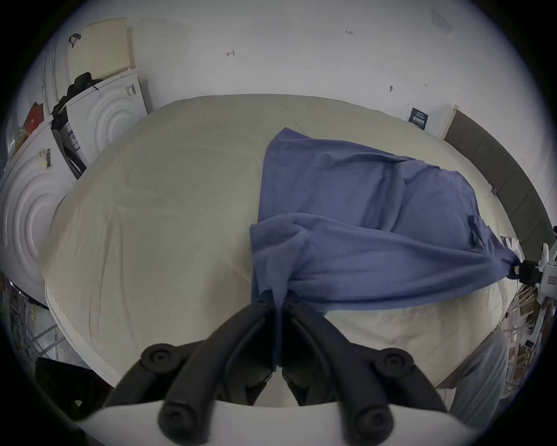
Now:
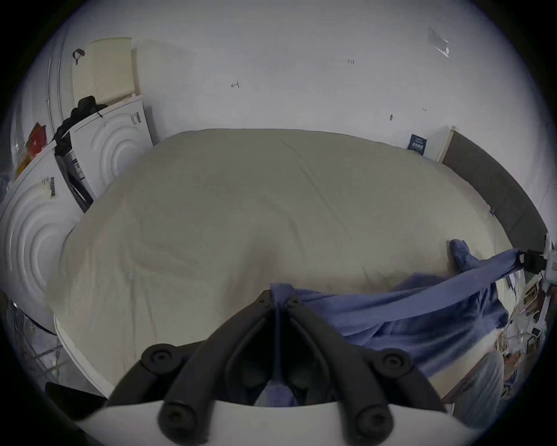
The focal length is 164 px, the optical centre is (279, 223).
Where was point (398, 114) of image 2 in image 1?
[398, 86]
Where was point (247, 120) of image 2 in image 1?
[243, 87]
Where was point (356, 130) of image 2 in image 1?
[354, 99]
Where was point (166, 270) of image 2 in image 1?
[142, 206]
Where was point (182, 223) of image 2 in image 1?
[165, 166]
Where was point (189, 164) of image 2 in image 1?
[181, 122]
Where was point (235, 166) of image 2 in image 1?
[225, 120]
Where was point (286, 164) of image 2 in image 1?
[276, 117]
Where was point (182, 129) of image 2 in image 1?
[177, 99]
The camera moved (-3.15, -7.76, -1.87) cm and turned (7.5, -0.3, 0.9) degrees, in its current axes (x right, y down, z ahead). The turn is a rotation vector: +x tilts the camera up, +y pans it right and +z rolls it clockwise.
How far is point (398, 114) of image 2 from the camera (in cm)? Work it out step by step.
Match in image 1: (398, 86)
Lens distortion: too large to triangulate
Depth by eye ≈ 72.3 cm
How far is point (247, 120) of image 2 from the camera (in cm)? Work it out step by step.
Match in image 1: (243, 87)
Lens distortion: too large to triangulate
Depth by eye ≈ 85.1 cm
